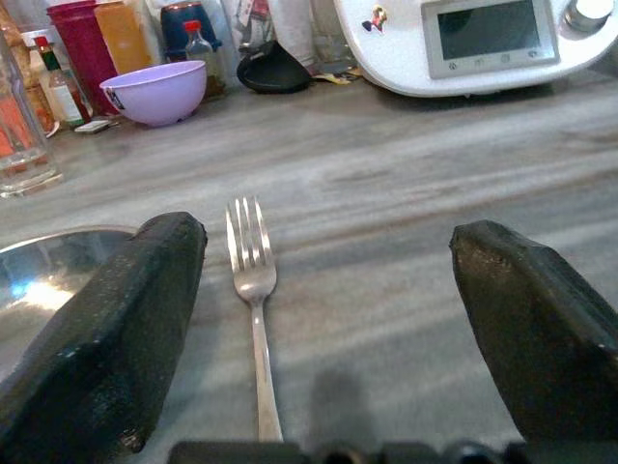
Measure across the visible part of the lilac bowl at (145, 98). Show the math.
Real span: about 11.8 cm
Endpoints: (113, 105), (205, 86)
Apparent span = sqrt((205 - 113)^2 + (105 - 86)^2) = 94 px
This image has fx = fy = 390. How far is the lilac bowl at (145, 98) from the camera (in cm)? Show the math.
Distance = focal length * real span / apparent span = 390 * 11.8 / 94 = 49.0 cm
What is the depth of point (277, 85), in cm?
56.5
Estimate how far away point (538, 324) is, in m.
0.067
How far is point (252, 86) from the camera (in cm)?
58.5
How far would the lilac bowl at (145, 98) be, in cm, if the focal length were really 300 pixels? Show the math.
Distance = focal length * real span / apparent span = 300 * 11.8 / 94 = 37.7 cm
